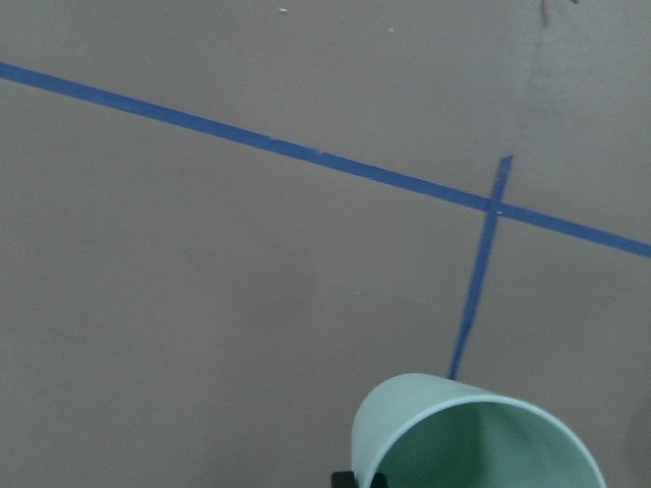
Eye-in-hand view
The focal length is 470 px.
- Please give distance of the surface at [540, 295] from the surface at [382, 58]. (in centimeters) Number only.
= 21.1
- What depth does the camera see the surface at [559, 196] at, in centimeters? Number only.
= 36.0
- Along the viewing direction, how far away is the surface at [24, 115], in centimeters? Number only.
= 30.2
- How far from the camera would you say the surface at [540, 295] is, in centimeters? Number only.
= 35.6
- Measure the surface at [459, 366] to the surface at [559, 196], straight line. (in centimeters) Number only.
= 15.1
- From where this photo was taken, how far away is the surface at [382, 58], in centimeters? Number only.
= 34.1
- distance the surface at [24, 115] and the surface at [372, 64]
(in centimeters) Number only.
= 23.5
